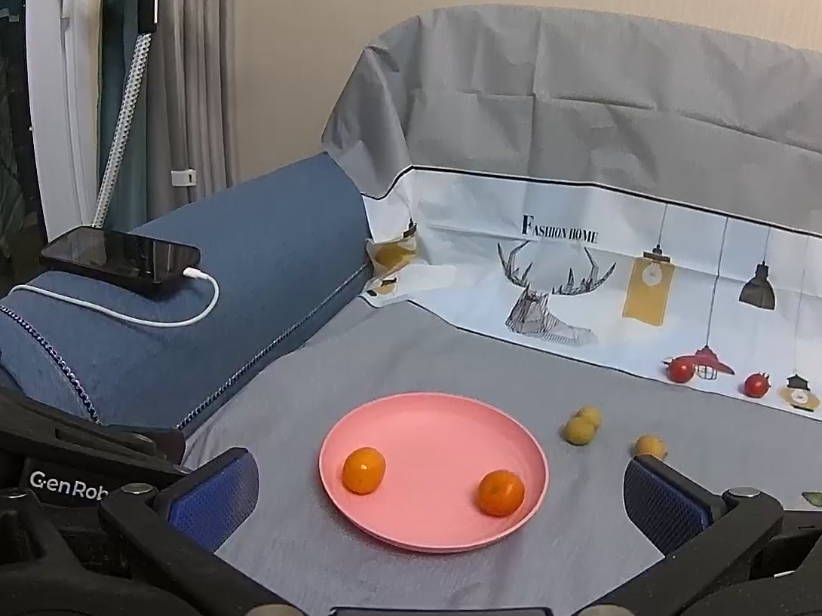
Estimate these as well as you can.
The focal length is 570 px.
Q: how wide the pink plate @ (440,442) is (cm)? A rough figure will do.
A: About 20 cm across.
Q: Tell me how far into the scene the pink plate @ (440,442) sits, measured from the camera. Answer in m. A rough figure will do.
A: 0.53 m or so.
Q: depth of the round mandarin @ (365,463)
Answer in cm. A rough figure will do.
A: Approximately 46 cm.
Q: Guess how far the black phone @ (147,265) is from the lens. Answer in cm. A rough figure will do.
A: Somewhere near 46 cm.
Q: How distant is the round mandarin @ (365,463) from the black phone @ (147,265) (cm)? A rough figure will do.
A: 26 cm or so.
